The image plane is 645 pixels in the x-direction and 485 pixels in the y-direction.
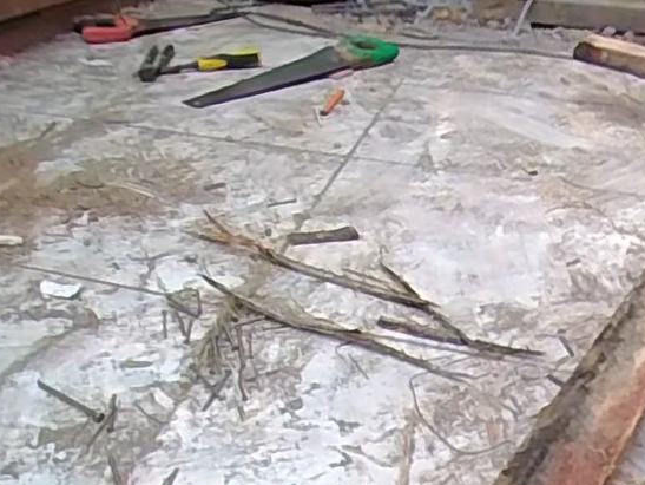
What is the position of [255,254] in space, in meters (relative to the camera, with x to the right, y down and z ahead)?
(-0.066, 0.012, 0.704)

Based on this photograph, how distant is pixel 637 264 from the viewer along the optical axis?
742 mm

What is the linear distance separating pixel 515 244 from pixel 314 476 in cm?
39.3

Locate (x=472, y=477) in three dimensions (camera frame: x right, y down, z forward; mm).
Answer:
(98, 154, 473)

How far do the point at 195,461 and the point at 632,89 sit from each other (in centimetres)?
114.7

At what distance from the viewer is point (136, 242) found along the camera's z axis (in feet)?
2.319

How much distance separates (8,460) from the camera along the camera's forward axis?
0.460 metres

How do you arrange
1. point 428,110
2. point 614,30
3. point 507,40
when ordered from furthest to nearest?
point 614,30 → point 507,40 → point 428,110

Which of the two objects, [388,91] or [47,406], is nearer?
[47,406]

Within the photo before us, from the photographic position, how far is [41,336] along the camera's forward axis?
0.569 m

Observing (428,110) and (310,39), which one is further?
(310,39)

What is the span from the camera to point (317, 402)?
0.527 metres

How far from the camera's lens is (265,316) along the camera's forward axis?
2.015 ft

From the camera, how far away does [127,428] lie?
493 millimetres

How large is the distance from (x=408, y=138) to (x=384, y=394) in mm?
568

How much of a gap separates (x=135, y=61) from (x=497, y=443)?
87.7 cm

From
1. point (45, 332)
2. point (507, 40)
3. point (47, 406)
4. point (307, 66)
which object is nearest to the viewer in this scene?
point (47, 406)

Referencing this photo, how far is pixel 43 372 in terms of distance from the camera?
0.534 m

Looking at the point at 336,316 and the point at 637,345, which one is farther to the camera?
the point at 336,316

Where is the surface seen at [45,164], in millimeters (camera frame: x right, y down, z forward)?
(-321, -90, 829)

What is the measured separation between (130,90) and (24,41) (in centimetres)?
19.9

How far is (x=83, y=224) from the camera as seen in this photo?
2.375ft

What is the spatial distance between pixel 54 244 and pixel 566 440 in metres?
0.489
